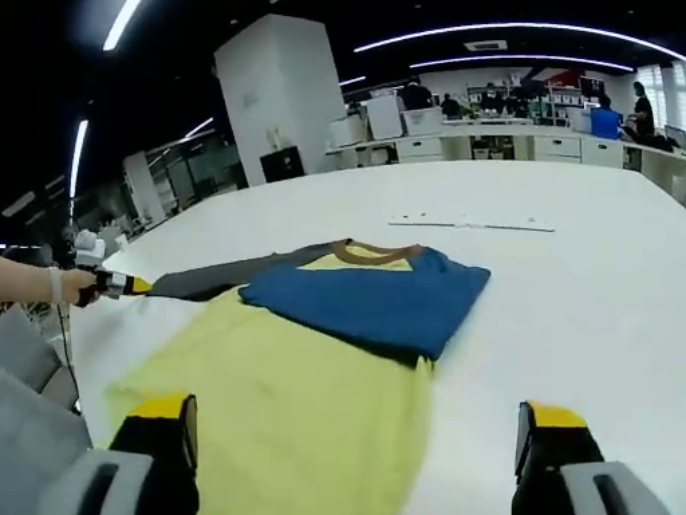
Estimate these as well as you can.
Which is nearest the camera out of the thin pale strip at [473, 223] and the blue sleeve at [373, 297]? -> The blue sleeve.
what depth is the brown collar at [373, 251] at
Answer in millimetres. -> About 413 millimetres.
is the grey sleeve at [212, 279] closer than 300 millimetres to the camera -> No.
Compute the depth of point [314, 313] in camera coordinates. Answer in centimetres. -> About 30.3 centimetres.
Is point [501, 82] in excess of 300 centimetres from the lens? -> Yes.
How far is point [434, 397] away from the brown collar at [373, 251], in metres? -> About 0.253 metres.
